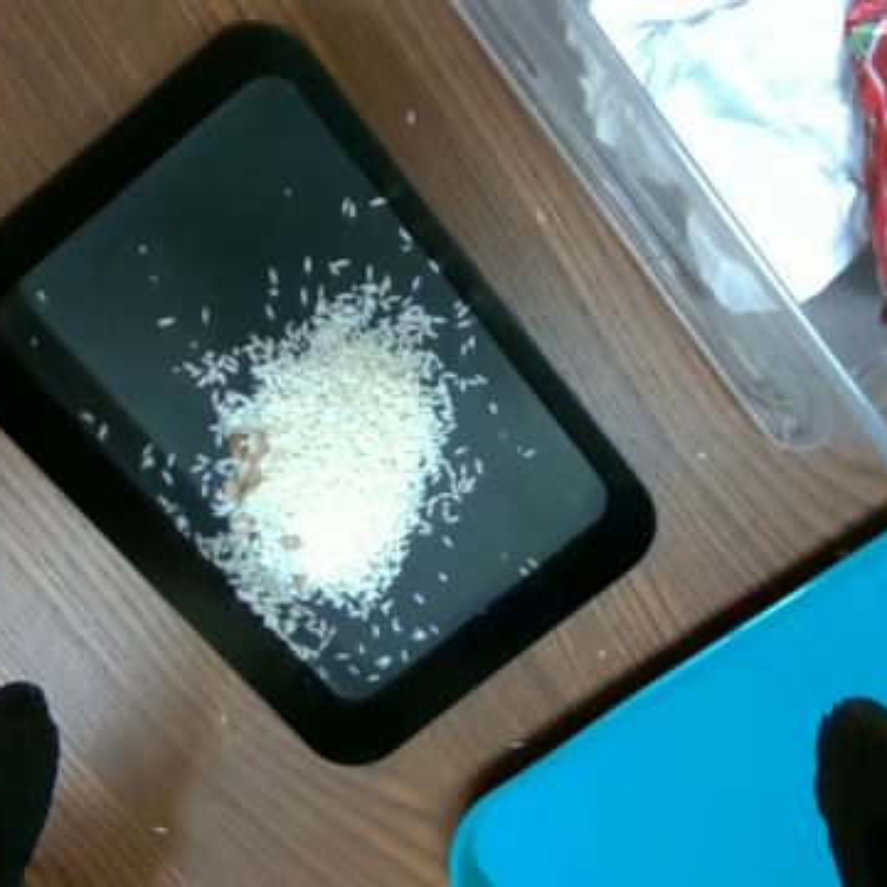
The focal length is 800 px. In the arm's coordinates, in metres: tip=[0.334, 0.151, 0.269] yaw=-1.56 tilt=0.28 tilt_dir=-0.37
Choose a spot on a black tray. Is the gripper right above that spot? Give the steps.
Black tray: at (200, 198)
Spot straight below the gripper: (376, 405)
Error right in the image ≈ -0.074 m
Error up in the image ≈ 0.090 m
Image right, in the arm's axes = (cos(yaw), sin(yaw)) = (cos(-1.56), sin(-1.56)) = (0.011, -1.000)
Image up, in the arm's axes = (-sin(yaw), cos(yaw)) = (1.000, 0.011)
Move = error right * image right + error up * image up = -0.074 * (0.011, -1.000) + 0.090 * (1.000, 0.011) = (0.089, 0.075) m
Goal = tip + move = (0.334, 0.151) + (0.089, 0.075) = (0.423, 0.226) m
Distance to move = sqrt(0.089^2 + 0.075^2) = 0.116 m
Lined up (within 0.02 m)? 0.116 >= 0.02, so no
